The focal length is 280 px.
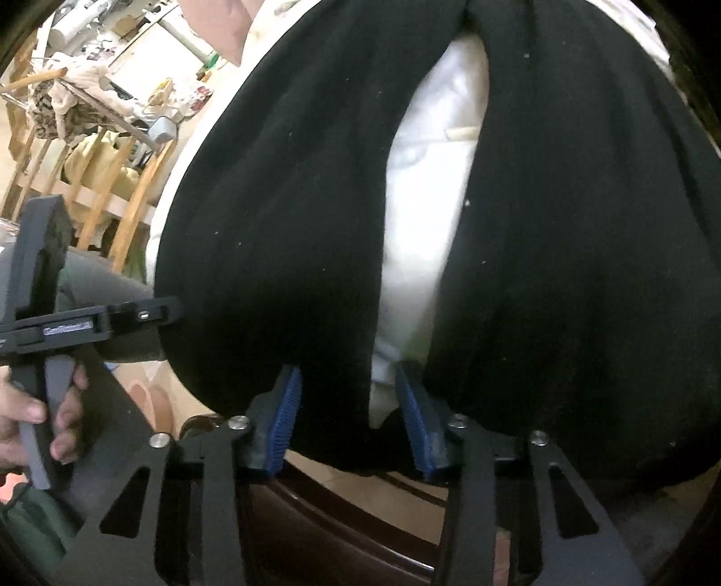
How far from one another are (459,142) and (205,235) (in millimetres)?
153

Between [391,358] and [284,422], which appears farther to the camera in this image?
[391,358]

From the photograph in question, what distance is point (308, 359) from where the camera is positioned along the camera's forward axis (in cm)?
12.5

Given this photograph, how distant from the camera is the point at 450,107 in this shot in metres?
0.110

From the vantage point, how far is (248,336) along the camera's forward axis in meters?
0.137

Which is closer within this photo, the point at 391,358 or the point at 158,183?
the point at 391,358

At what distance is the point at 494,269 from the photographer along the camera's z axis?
9.2 centimetres

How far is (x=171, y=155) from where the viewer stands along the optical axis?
117.4 cm

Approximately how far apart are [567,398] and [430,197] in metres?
0.102

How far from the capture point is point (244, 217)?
0.478 ft

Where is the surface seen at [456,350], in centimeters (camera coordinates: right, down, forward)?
(4.1, 1.9, 9.9)

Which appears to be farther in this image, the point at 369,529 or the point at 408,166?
the point at 369,529

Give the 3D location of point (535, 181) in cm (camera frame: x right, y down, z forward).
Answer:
(7.6, -4.8, 8.7)

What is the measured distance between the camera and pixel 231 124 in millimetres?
161

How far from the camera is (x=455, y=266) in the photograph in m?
0.099

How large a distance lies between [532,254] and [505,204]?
2.3 centimetres

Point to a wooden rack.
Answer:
(96, 212)

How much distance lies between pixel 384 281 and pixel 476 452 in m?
0.074
